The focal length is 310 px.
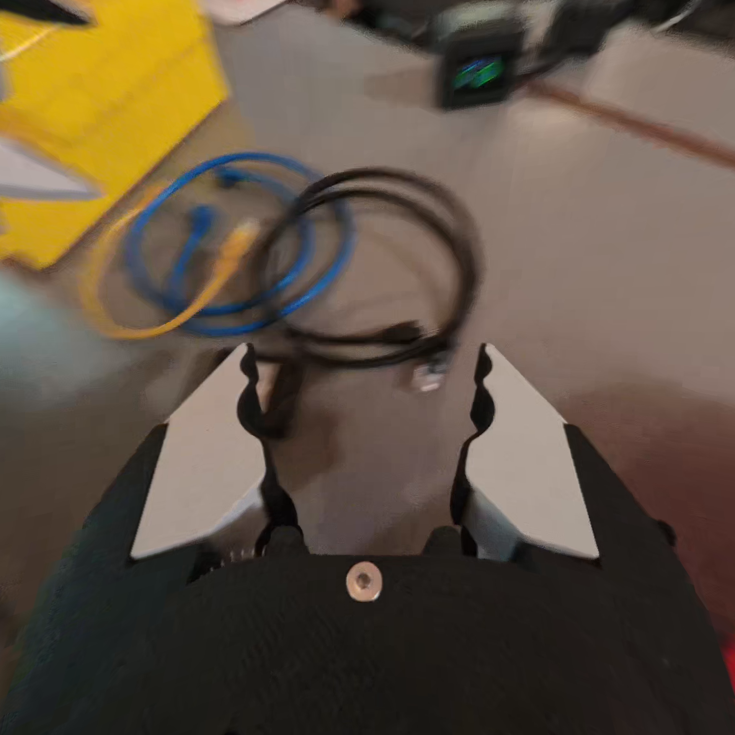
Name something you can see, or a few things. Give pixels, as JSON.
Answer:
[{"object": "blue cord", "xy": [317, 286]}, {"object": "black cord", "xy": [437, 206]}]

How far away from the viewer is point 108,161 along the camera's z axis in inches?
10.54

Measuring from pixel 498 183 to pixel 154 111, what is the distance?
319 millimetres

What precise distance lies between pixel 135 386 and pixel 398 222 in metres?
0.238

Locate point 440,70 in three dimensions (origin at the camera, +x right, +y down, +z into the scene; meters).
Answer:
(0.069, -0.280, 0.291)

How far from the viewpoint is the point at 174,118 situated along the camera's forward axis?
302mm

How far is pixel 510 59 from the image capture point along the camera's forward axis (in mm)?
281

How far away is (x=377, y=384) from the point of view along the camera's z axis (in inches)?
8.17

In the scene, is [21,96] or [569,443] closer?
[569,443]

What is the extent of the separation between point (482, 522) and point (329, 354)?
0.164 metres

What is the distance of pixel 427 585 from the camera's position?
0.162 ft

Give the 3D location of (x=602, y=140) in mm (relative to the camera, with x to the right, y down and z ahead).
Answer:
(216, -209, 283)

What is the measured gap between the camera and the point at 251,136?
12.51 inches

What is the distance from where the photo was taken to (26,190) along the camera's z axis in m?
0.116

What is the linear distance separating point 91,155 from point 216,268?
5.49 inches

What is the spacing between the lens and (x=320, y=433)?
0.197 meters

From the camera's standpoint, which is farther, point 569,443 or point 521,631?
point 569,443

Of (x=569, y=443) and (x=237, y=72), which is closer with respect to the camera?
(x=569, y=443)
